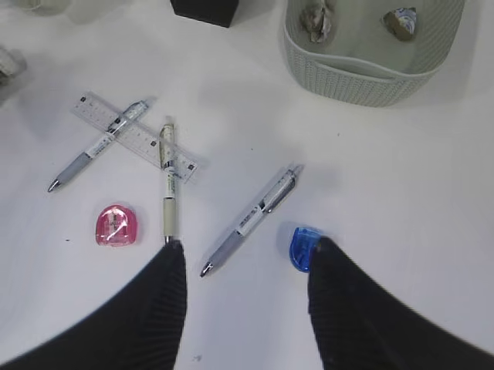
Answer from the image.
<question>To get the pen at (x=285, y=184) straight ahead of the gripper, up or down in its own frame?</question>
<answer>down</answer>
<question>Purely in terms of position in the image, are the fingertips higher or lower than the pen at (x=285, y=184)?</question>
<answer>lower</answer>
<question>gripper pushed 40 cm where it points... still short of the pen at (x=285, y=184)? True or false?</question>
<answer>false</answer>
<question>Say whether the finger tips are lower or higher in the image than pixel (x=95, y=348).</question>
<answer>higher</answer>
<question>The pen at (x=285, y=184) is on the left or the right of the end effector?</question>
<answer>right</answer>
